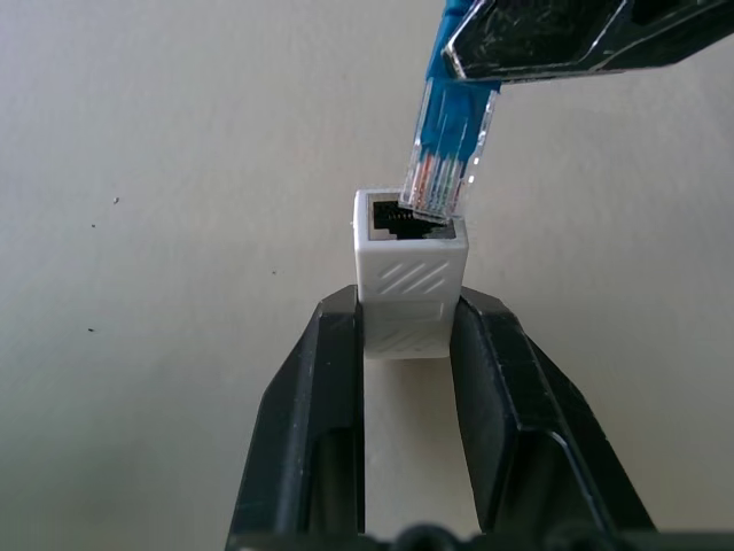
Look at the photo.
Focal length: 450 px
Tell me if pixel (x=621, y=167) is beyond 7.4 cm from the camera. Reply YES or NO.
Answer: YES
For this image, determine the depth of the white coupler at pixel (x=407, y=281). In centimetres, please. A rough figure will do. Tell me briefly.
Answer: It's roughly 9 cm from the lens.
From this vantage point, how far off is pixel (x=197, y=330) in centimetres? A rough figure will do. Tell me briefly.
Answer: It's roughly 11 cm from the lens.
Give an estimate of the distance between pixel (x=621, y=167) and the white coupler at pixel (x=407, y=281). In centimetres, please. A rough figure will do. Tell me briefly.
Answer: Estimated: 9 cm.
